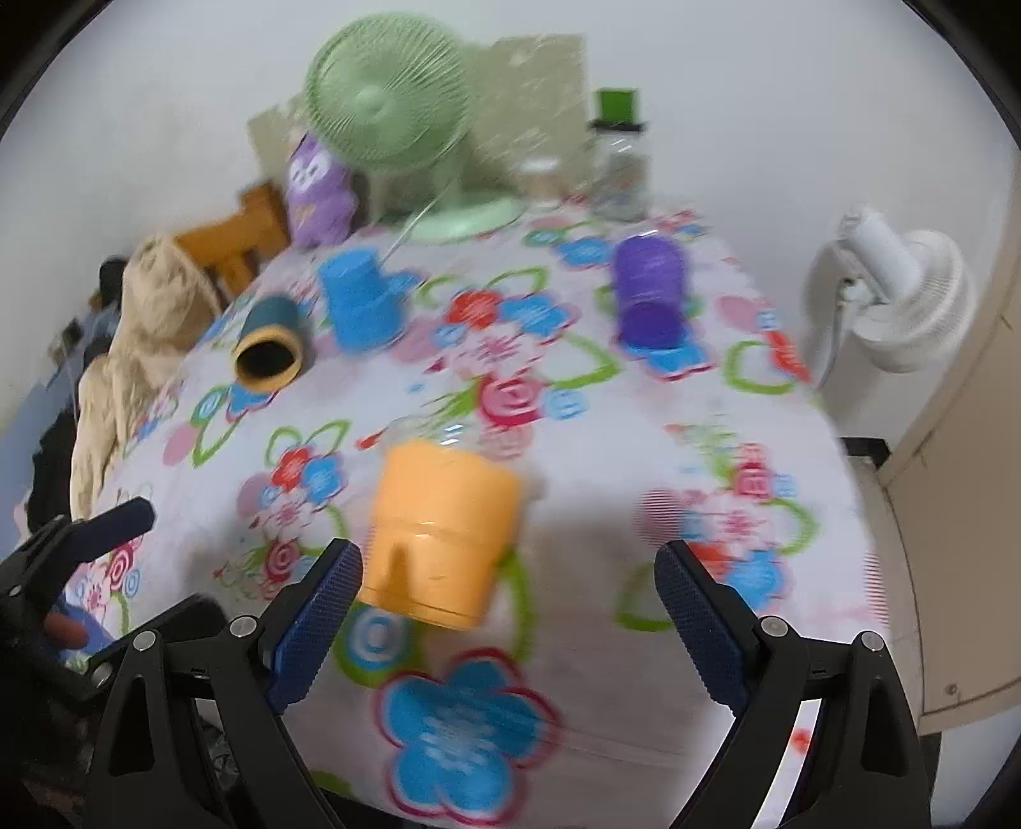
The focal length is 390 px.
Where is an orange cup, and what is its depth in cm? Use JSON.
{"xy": [448, 507], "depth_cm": 16.2}
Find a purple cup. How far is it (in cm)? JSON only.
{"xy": [650, 266], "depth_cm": 25.4}
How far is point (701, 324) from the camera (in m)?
0.296
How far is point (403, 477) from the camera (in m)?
0.168
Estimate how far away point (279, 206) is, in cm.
56.2
